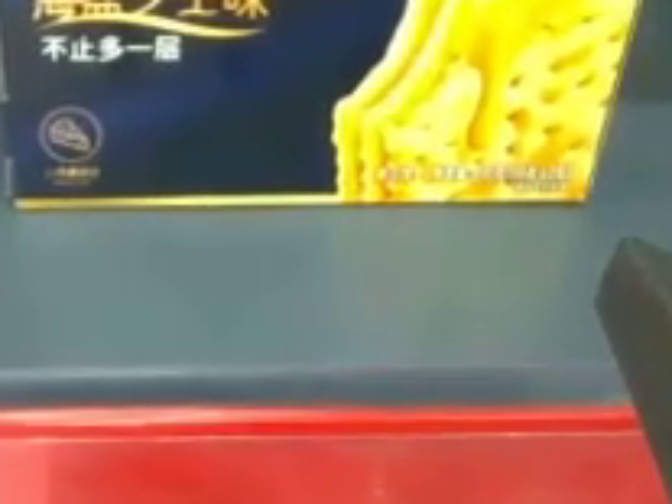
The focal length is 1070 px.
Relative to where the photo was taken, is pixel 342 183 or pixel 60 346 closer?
pixel 60 346

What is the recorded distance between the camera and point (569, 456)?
25.4 cm

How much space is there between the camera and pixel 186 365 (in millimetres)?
241

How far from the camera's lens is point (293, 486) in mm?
243

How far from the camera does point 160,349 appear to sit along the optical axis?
245 mm

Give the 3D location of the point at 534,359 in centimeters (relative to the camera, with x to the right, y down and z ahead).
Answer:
(4.4, 2.5, 25.8)

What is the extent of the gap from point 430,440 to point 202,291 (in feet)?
0.217

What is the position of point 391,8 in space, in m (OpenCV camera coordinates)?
(0.012, -0.059, 0.273)

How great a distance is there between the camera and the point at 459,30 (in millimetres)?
280

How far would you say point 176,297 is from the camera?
26.2cm

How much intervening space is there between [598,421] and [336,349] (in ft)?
0.197

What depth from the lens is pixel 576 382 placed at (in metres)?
0.256

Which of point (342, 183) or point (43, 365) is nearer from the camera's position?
point (43, 365)

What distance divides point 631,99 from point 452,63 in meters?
0.121

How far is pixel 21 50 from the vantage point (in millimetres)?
262

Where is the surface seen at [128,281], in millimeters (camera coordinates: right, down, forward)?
(-53, 7, 267)

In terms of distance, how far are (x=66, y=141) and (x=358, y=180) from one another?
3.16 inches

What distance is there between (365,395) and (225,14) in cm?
9.8

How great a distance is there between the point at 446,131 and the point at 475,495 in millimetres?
98

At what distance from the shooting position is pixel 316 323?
0.855ft
